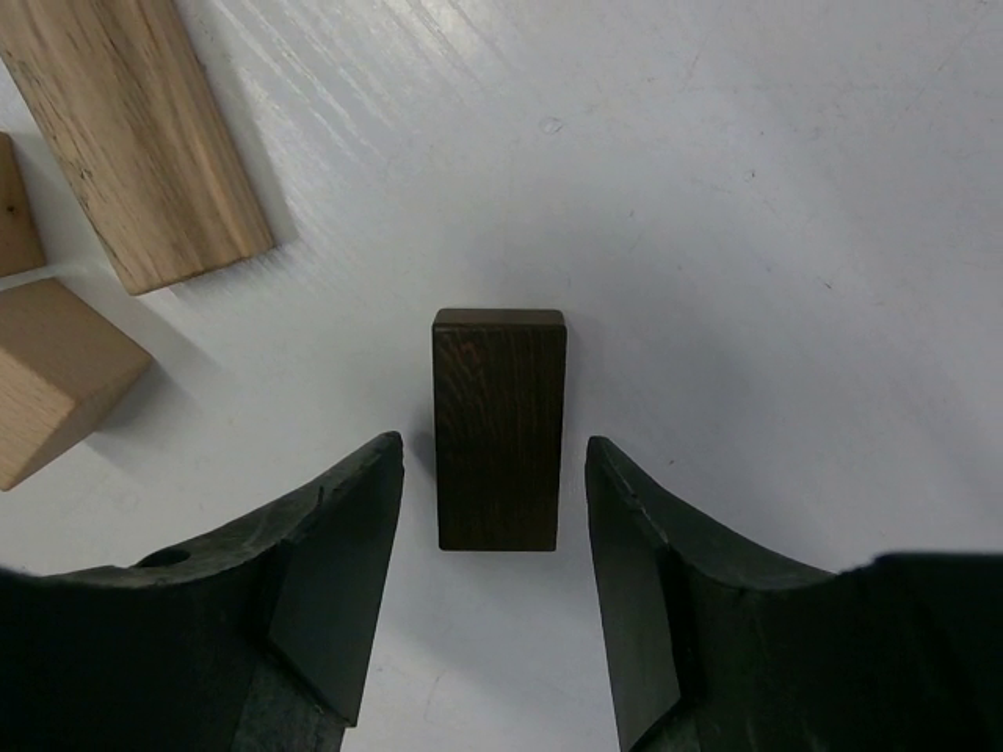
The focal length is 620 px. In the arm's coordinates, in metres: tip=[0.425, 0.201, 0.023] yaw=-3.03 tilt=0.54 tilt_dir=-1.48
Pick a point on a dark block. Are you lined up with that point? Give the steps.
Dark block: pixel (497, 392)
Going straight down, the gripper lands at: (492, 449)
Offset right in the image: about 0.002 m
Offset up in the image: about 0.016 m
Image right, in the arm's axes = (cos(yaw), sin(yaw)) = (cos(-3.03), sin(-3.03)) = (-0.994, -0.111)
Image up, in the arm's axes = (-sin(yaw), cos(yaw)) = (0.111, -0.994)
Move = offset right * image right + offset up * image up = 0.002 * (-0.994, -0.111) + 0.016 * (0.111, -0.994) = (0.000, -0.016) m
Goal = tip + move = (0.425, 0.201) + (0.000, -0.016) = (0.425, 0.185) m
Length of the move = sqrt(0.000^2 + (-0.016)^2) = 0.016 m
Lined up (within 0.02 m)? 0.016 < 0.02, so yes
